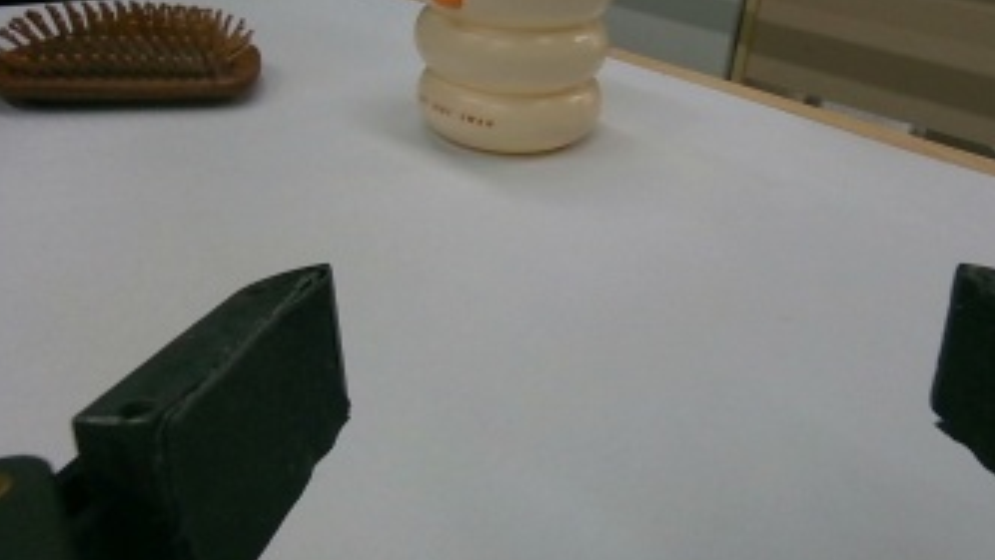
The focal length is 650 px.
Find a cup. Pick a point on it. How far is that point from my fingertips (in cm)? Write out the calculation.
Where the fingertips would meet: at (631, 286), depth: about 11.2 cm
Cup: at (510, 37), depth: about 31.1 cm
Forward = object depth - fingertip depth = 31.1 - 11.2 = 19.9 cm
Right of the fingertips: about -4.2 cm
Down from the fingertips: about -10.7 cm
Straight-line distance = sqrt(forward^2 + right^2 + down^2) = sqrt(19.9^2 + (-4.2)^2 + (-10.7)^2) = 23.0 cm
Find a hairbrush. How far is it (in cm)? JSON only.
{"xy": [109, 55], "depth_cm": 35.5}
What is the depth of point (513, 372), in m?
0.208
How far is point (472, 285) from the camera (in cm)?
24.5
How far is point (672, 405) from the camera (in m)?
0.201
